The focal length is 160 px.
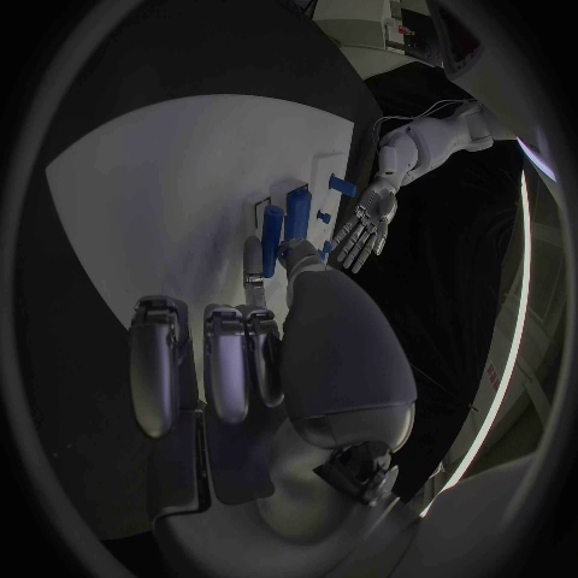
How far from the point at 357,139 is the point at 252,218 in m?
0.338

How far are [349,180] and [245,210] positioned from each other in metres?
0.342

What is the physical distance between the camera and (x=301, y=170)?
0.177 m

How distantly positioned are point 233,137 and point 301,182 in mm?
86

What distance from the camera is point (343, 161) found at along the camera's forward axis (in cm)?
27.0

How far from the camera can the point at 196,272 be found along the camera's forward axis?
4.62 inches

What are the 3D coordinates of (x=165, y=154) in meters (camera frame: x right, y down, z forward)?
(-0.068, -0.061, 0.066)

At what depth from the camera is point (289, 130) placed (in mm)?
135

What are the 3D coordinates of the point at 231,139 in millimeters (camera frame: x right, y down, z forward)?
(-38, -87, 95)

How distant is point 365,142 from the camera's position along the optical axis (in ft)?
1.195

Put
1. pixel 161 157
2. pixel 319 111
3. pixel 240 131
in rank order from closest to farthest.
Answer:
pixel 161 157
pixel 240 131
pixel 319 111

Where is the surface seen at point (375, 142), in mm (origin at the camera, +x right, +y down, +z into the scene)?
(337, -437, 460)

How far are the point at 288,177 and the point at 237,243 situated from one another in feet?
0.271

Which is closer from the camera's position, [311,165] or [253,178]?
[253,178]

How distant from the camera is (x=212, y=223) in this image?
0.113 metres

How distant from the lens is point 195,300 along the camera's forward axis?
126 mm

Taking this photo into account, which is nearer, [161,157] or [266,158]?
[161,157]

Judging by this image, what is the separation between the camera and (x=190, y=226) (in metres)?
0.099

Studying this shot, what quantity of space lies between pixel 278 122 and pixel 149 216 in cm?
12.5

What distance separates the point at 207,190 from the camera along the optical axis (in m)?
0.099

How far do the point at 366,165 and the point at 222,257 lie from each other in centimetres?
56.9

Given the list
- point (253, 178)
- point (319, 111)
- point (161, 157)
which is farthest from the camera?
point (319, 111)

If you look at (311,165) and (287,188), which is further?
(311,165)
